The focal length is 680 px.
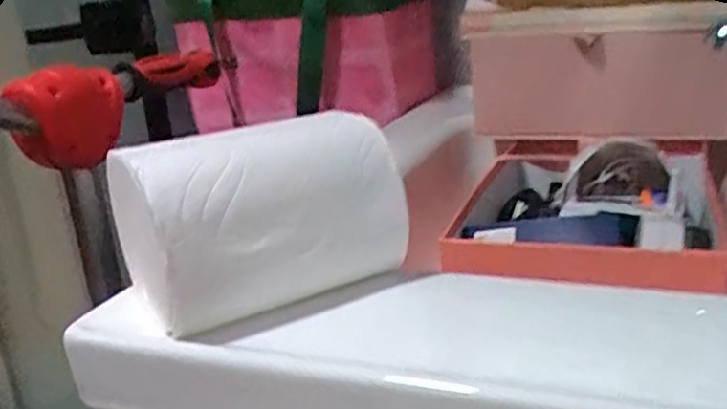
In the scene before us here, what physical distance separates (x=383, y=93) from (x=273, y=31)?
0.175 m

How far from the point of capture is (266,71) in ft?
2.904

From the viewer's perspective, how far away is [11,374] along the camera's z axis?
51.51 inches

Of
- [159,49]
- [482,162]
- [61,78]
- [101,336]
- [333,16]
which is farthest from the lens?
[159,49]

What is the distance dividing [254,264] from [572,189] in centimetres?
35.3

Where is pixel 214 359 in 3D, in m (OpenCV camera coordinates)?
(-0.067, 0.070, 0.304)

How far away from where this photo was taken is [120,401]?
1.078 feet

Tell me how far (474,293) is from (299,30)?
0.485 m

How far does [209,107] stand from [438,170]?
12.92 inches

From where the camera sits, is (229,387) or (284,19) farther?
(284,19)

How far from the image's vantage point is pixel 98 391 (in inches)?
13.06

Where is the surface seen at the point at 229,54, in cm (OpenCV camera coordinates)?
(-16.8, -18.7, 84.5)

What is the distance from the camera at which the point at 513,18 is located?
704 mm

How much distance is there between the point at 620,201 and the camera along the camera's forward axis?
566mm

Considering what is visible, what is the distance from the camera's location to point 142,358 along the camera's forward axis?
0.318m

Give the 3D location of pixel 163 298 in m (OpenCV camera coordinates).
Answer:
(-0.091, 0.043, 0.309)

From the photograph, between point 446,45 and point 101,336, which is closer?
point 101,336

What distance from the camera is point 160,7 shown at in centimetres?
93.7

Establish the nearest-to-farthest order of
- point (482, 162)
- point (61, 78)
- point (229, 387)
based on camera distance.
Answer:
point (229, 387) < point (61, 78) < point (482, 162)

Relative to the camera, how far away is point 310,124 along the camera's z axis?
0.388 m

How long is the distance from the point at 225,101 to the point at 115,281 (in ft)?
1.299

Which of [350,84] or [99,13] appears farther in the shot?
[99,13]

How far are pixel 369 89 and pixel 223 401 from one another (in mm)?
549
